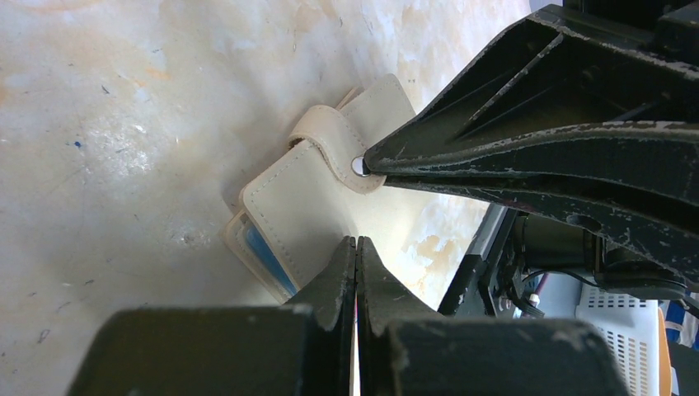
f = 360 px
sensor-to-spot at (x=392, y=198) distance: 18.0 centimeters
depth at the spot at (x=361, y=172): 14.9 centimeters
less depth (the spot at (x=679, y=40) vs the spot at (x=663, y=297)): the spot at (x=679, y=40)
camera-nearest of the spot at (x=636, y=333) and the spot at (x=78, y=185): the spot at (x=78, y=185)
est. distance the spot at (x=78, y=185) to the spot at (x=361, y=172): 9.4 centimeters
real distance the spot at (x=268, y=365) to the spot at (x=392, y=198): 15.3 centimeters
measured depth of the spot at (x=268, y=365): 3.0 centimeters
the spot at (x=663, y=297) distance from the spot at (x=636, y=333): 35.6 centimeters
